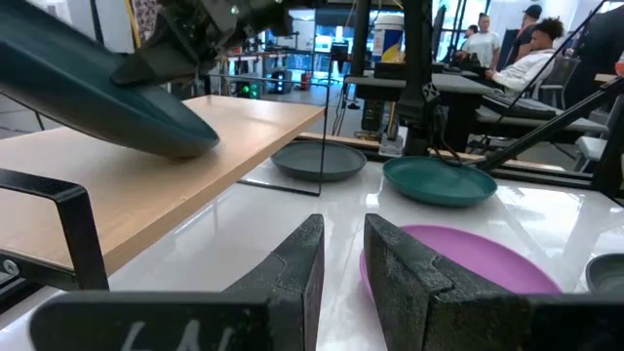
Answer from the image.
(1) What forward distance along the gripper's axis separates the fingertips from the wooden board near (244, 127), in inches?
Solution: 9.8 inches
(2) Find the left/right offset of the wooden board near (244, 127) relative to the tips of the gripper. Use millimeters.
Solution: left: 89 millimeters
